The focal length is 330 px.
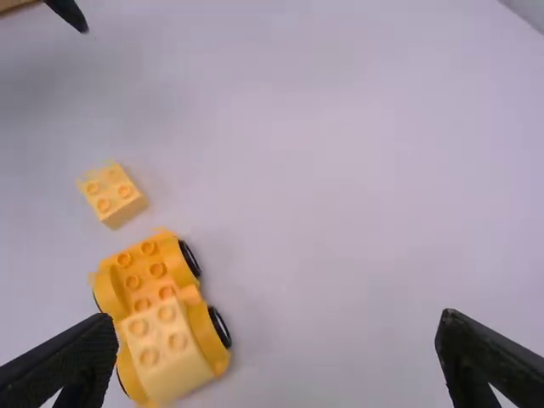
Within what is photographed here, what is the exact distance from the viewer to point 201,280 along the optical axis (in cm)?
22.6

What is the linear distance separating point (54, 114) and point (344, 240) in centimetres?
26.5

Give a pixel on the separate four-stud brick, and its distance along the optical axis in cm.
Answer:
(112, 194), 23.0 cm

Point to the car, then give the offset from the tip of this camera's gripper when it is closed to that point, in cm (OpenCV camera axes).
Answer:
(140, 280), offset (-8.1, 1.0, 10.8)

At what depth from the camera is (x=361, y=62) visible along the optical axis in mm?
302

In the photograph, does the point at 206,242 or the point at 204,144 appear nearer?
the point at 206,242

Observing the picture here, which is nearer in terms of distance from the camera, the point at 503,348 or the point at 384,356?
the point at 503,348

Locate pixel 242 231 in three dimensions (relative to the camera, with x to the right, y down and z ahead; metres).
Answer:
(-0.022, 0.017, 0.239)

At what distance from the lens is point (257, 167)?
0.852ft

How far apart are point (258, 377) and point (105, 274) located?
0.111m

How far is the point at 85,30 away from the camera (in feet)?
0.586

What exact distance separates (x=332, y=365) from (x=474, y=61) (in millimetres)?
290

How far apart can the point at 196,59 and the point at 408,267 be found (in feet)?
0.835

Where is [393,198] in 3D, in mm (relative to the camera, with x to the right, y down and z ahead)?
(90, -7, 247)

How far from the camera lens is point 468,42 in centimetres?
31.1

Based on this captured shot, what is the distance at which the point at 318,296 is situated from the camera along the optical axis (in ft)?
0.722

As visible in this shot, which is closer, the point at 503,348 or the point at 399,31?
the point at 503,348

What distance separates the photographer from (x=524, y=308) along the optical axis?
0.215 metres

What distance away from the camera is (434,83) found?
291 millimetres
